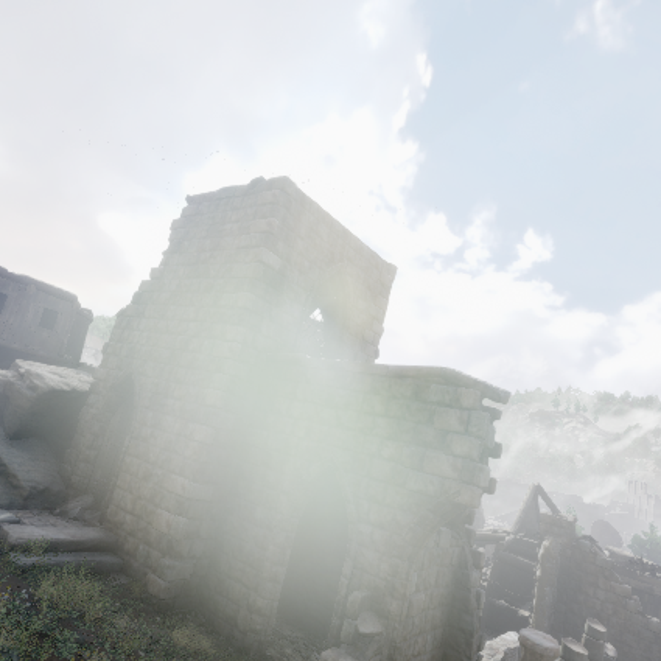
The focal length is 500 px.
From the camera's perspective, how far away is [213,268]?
44.7 feet

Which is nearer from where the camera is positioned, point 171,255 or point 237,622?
point 237,622

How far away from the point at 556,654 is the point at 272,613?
18.4ft

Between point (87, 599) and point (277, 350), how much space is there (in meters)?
6.62

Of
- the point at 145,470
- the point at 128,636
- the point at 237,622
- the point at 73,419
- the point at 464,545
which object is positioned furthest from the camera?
the point at 73,419

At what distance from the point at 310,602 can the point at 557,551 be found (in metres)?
12.6

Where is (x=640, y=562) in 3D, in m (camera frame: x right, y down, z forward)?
(15.43, 11.57, 24.74)

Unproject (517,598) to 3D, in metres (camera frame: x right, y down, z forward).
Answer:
(10.07, 14.45, 26.90)

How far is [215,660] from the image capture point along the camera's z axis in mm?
9595

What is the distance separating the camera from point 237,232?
44.4 feet

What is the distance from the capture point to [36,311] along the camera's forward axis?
2330 centimetres

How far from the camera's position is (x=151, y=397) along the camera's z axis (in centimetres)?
1337

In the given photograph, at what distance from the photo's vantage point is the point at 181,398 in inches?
496

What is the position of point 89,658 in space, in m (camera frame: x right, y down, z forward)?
(-3.77, 5.15, 7.94)

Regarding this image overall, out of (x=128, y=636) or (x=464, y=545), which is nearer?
(x=128, y=636)

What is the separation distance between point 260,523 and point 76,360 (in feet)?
67.0

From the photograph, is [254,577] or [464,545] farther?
[464,545]

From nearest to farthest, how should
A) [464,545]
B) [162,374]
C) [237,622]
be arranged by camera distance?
1. [237,622]
2. [464,545]
3. [162,374]

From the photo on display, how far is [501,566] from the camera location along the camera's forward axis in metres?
27.7

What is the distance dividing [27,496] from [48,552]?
9.74 feet

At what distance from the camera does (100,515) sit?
13.0 metres

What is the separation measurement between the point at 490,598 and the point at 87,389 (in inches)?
868

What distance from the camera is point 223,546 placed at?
11697 mm
